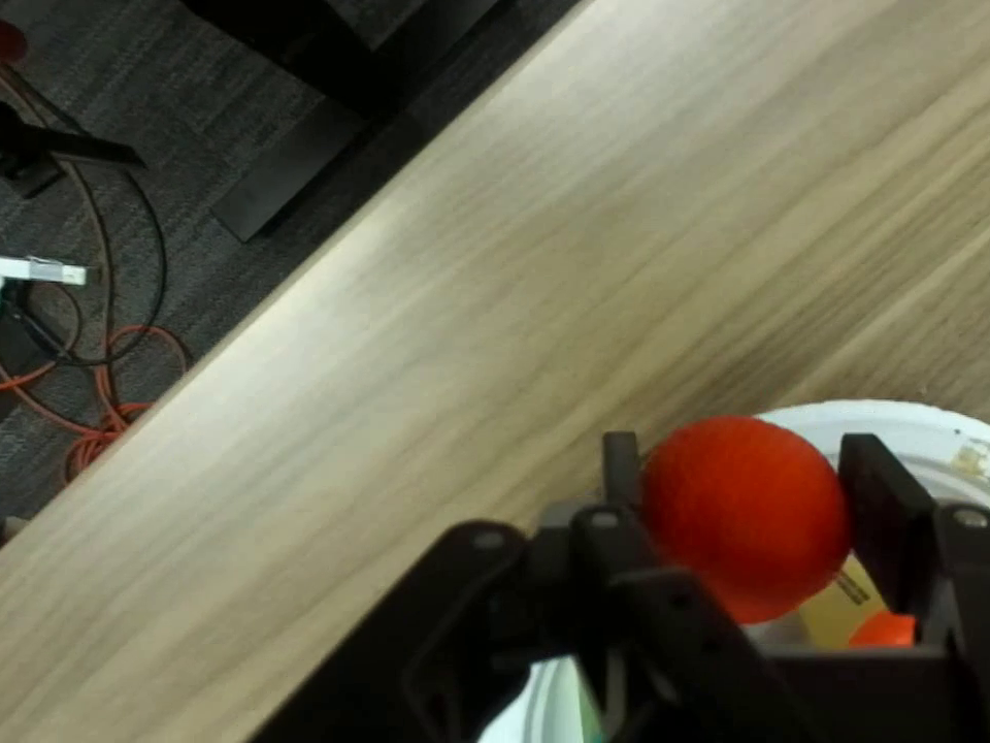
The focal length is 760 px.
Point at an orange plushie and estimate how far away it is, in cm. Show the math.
Position in the image: (746, 512)
Edges: (668, 438), (828, 581)
Size in pixels = √((828 - 668)² + (581 - 438)²) = 215 px
Physical size ≈ 4.3 cm
Distance = focal length × physical size / size in pixels = 760 × 4.3 / 215 = 15.2 cm
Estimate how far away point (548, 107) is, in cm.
20.9
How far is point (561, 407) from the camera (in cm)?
22.7
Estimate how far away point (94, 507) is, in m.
0.220
